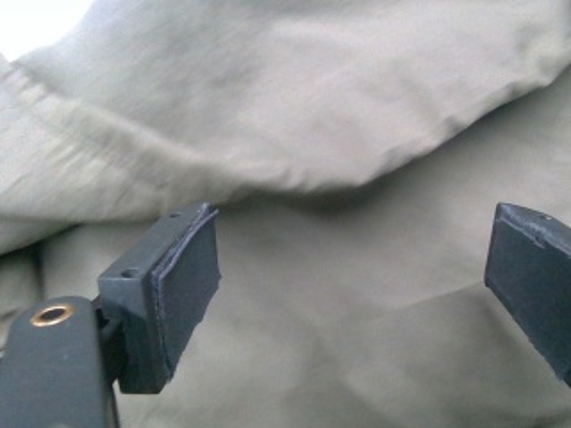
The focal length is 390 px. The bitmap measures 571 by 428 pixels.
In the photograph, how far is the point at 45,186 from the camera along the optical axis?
146mm

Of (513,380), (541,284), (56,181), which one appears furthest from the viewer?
(56,181)

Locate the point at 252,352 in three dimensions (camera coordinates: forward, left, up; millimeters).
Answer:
(141, 11, -50)

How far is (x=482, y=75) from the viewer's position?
0.144m

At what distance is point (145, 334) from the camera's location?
0.071 metres

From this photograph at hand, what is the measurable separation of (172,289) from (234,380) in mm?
73

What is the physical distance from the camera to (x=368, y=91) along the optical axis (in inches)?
5.86

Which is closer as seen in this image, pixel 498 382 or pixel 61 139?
pixel 498 382

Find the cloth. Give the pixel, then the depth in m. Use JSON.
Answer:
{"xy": [345, 107], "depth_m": 0.148}

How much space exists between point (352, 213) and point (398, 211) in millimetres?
20

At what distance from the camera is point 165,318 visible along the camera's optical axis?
7.5 centimetres

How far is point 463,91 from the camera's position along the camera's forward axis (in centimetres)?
14.3

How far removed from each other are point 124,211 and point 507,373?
146 millimetres

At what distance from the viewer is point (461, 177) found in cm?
16.5

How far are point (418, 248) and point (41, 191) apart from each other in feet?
0.464

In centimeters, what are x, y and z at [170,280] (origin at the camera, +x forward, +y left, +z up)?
(7.7, 2.2, -1.3)

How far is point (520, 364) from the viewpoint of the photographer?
11.9 centimetres

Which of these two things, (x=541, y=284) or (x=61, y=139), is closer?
(x=541, y=284)
